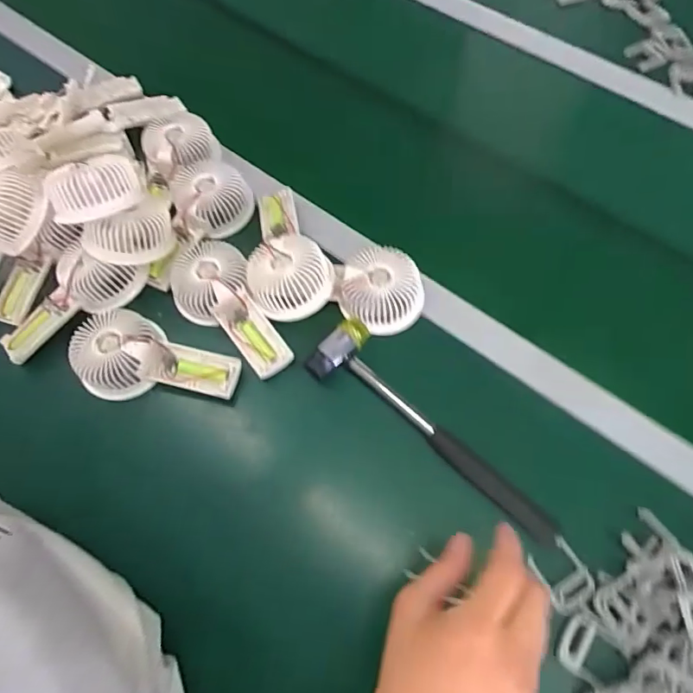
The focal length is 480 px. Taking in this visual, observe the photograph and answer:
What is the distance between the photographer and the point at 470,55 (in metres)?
0.780

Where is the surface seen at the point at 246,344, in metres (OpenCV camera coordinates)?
(-0.100, -0.002, 0.485)

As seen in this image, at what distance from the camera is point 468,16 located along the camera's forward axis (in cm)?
73.9

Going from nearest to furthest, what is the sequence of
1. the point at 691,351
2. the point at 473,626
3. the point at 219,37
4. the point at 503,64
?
the point at 473,626 → the point at 691,351 → the point at 503,64 → the point at 219,37

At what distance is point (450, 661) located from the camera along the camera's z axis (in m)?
0.274

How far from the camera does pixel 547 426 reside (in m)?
0.477

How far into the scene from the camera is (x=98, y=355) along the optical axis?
46.3 centimetres

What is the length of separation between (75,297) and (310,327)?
247 mm

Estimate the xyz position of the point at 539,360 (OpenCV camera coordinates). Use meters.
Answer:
(0.195, 0.014, 0.488)

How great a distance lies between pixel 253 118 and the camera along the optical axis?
97.5cm

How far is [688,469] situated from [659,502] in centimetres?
4.6

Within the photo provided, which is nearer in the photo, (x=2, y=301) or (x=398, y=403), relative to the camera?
(x=398, y=403)

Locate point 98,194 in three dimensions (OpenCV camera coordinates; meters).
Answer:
(-0.231, -0.142, 0.452)

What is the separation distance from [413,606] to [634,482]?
25.3cm

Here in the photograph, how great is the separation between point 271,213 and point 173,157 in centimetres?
13.6

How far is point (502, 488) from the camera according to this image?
417 mm

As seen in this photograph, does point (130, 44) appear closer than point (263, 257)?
No

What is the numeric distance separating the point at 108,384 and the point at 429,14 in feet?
2.436

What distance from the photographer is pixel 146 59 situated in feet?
3.298

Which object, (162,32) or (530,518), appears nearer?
(530,518)

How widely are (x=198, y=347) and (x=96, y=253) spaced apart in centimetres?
13.8

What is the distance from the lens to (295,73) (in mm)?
894

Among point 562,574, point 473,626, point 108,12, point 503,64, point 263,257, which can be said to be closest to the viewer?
point 473,626
